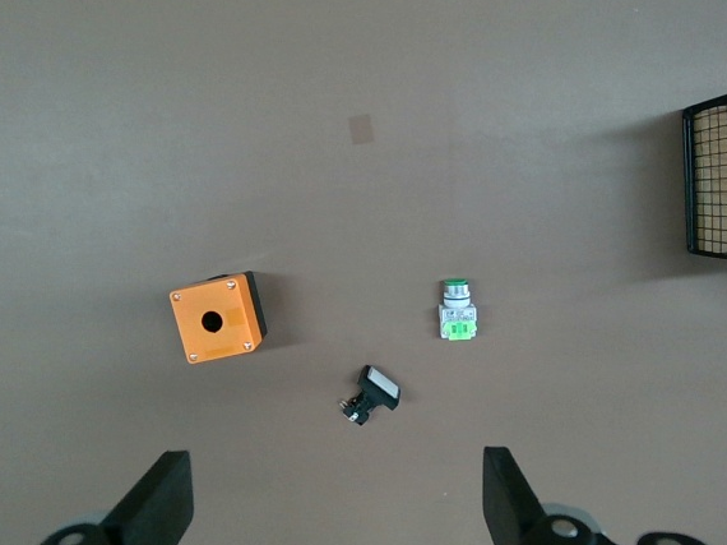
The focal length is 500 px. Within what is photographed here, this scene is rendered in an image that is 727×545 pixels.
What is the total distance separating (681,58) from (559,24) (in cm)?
13.5

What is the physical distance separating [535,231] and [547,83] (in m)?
0.16

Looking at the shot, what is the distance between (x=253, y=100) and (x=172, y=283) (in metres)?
0.22

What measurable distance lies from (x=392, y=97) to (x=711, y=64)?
33.8cm

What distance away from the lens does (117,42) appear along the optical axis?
52.6 centimetres

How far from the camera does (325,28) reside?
0.52 m

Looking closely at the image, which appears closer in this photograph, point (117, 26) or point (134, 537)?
point (134, 537)

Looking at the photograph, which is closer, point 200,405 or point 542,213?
point 542,213

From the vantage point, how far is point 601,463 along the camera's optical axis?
1.897 feet

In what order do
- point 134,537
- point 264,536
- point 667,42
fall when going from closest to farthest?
point 134,537 → point 667,42 → point 264,536

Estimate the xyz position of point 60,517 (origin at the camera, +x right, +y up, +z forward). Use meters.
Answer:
(-0.373, -0.302, 0.608)

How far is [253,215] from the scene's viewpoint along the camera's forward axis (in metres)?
0.55

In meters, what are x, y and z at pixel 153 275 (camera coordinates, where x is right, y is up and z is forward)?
(-0.237, -0.003, 0.560)

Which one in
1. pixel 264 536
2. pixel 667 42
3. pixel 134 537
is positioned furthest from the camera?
pixel 264 536

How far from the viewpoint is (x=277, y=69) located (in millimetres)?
525

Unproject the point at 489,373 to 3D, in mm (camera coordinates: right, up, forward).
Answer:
(145, -116, 566)

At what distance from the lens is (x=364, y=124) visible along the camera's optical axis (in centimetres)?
53.1

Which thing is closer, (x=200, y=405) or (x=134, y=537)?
(x=134, y=537)

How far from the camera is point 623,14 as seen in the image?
508 mm

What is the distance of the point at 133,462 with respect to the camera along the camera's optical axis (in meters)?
0.59

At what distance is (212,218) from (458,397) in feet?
1.13

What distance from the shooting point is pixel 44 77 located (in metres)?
0.53

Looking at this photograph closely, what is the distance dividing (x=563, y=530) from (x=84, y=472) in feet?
2.14
